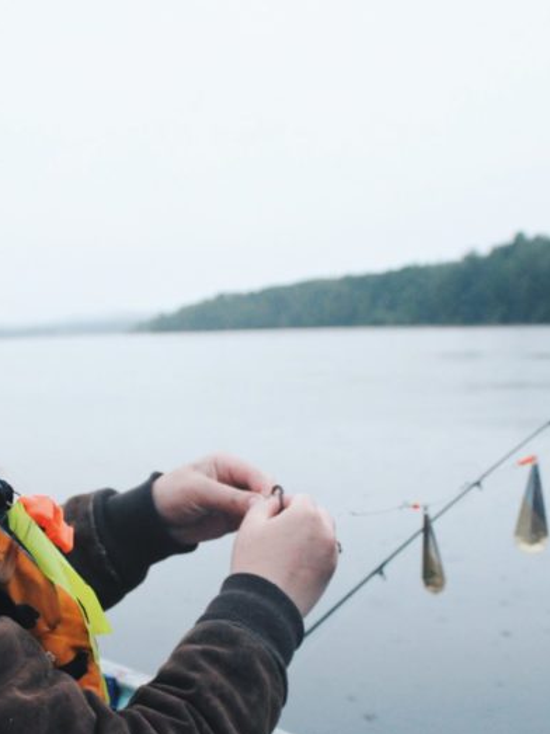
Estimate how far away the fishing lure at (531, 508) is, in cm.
329.9
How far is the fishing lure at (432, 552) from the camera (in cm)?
264.3
